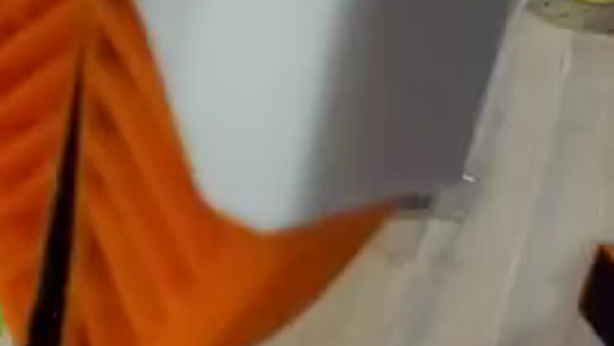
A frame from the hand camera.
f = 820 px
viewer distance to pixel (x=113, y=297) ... 12.3 centimetres
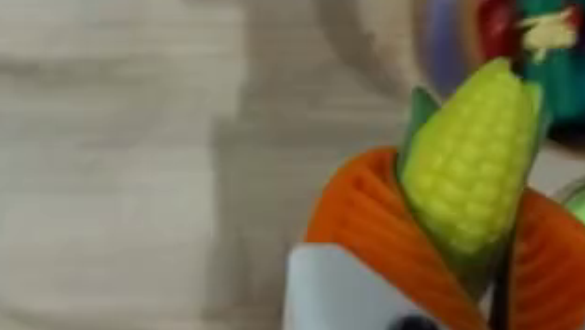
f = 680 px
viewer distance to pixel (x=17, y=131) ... 37.0 centimetres
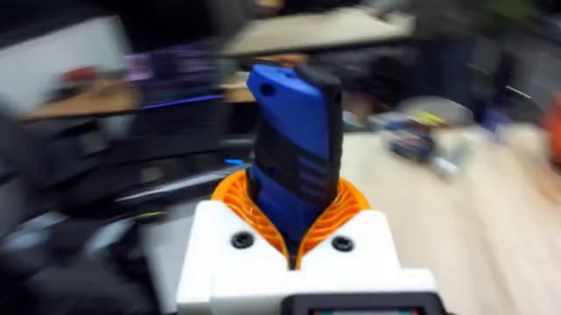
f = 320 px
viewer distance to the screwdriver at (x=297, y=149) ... 16.1 centimetres
